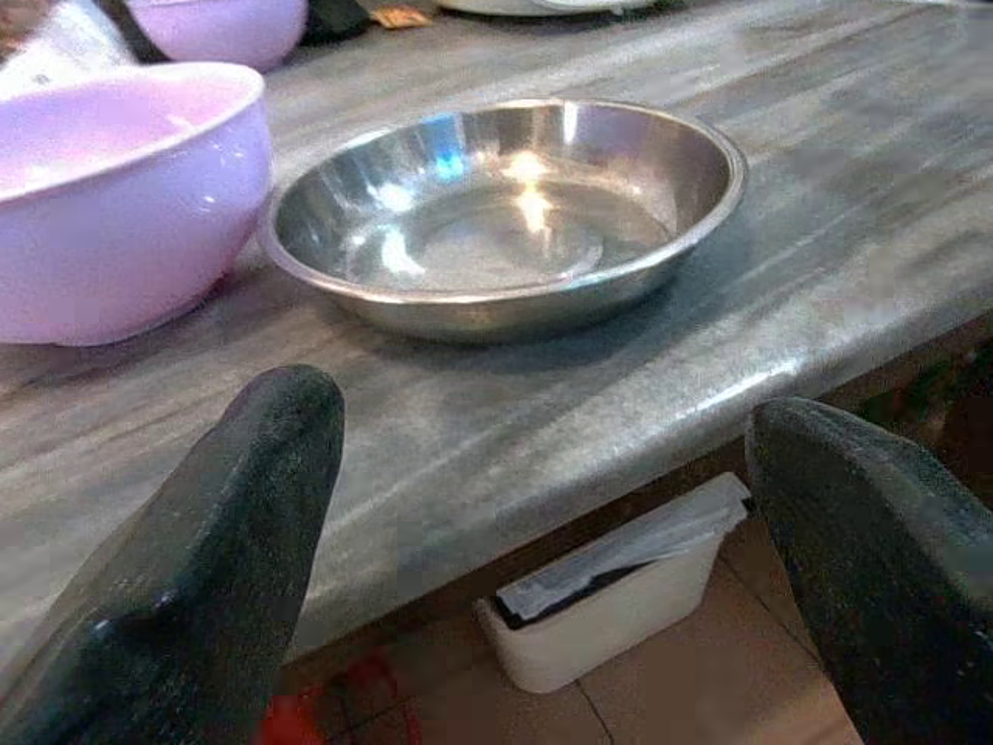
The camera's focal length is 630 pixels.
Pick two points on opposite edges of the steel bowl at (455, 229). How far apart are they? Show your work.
Physical size ≈ 14.0 cm
Opposite edges: (273, 259), (742, 183)
Apparent size = √((742 - 273)² + (259 - 183)²) = 475 px
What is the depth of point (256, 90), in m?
0.199
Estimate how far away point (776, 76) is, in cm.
34.1
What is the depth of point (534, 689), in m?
0.813
